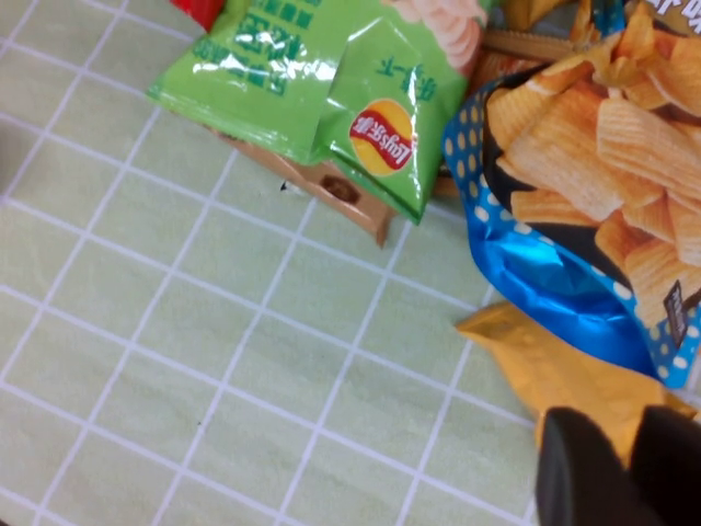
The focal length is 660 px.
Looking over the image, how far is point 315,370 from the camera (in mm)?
309

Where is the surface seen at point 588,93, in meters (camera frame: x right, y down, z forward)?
(0.095, -0.073, 0.265)

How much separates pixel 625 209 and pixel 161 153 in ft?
0.730

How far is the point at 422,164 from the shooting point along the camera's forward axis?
0.286 metres

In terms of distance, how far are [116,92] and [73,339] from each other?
0.131 m

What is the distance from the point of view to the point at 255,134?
29.9 centimetres

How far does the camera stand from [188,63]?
29.4cm

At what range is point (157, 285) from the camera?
322 millimetres

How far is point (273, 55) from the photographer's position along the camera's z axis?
0.938 ft

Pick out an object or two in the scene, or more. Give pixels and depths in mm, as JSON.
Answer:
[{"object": "orange packet", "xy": [559, 373], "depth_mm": 280}, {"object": "checked cloth", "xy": [219, 362], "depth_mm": 311}, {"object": "blue chip bag", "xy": [592, 230], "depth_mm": 241}]

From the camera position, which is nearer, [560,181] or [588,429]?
[588,429]

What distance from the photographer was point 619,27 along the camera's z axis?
30.7cm

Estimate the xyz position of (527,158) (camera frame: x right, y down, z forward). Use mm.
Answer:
(70, -47, 260)

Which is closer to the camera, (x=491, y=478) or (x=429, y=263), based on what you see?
(x=491, y=478)

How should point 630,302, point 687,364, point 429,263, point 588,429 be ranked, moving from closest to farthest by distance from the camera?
1. point 588,429
2. point 630,302
3. point 687,364
4. point 429,263

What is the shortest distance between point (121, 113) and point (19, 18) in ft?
0.279

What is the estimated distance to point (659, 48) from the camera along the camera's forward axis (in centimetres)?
30.5

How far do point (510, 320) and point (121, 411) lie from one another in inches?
7.17
